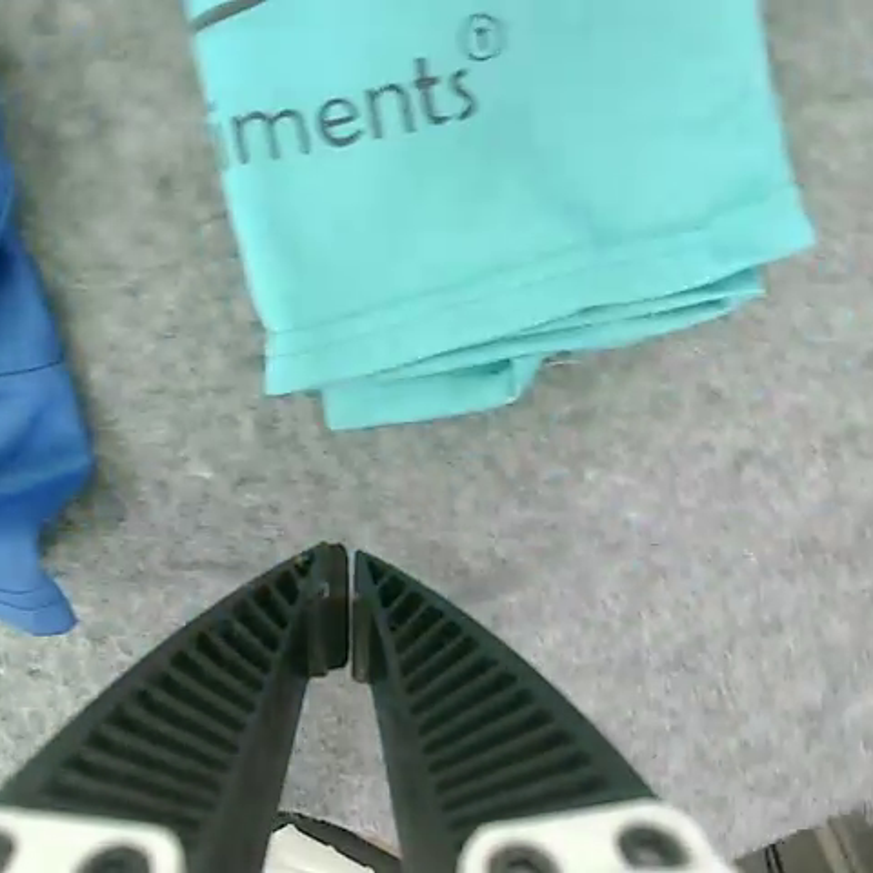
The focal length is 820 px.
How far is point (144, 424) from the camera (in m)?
0.251
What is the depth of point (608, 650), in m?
0.274
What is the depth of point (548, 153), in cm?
22.0
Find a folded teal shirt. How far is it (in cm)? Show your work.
Location: (499, 202)
Endpoints: (233, 226), (778, 112)
Size in pixels = sqrt((778 - 233)**2 + (226 - 112)**2) = 557 px
Actual size ~ 14.9 cm
Distance from the camera = focal length * actual size / size in pixels = 820 * 14.9 / 557 = 21.9 cm
